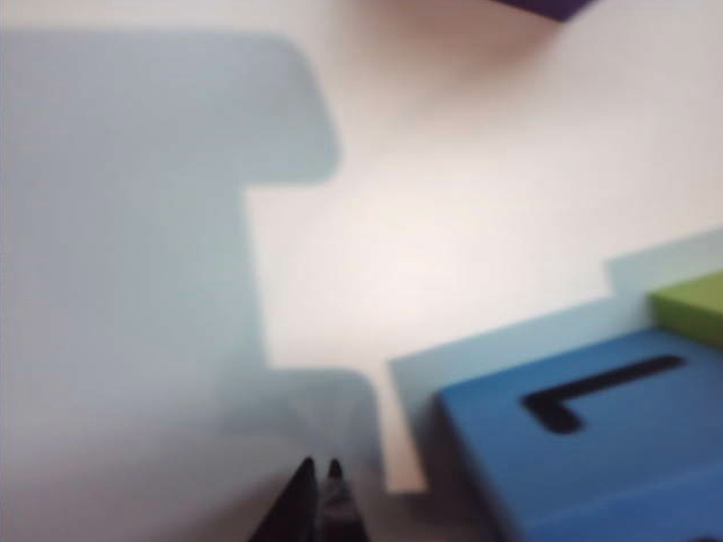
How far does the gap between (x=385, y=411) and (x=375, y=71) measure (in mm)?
72

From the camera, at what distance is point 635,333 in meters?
0.114

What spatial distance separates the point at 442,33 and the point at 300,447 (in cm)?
9.3

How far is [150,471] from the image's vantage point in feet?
0.373

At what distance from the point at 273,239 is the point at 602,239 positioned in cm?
7.1

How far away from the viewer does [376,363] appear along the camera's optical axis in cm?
11.3

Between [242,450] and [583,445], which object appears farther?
[242,450]

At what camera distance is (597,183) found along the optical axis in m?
0.111

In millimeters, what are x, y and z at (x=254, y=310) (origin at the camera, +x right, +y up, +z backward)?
(-23, -8, -110)

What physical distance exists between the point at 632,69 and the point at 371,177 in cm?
5.9

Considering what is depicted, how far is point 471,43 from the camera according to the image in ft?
0.349

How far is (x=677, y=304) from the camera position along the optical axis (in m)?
0.105

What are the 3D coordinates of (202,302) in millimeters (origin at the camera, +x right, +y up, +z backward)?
(-33, -7, -110)

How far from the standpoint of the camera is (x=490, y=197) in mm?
110

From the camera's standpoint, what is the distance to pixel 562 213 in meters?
0.112

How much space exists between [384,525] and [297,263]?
0.207 ft

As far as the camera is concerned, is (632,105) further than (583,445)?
Yes

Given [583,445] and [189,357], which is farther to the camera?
[189,357]

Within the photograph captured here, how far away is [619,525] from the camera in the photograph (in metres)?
0.063

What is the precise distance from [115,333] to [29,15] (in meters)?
0.064

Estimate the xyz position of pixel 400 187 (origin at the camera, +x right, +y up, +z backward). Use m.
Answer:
(0.008, 0.018, -0.109)
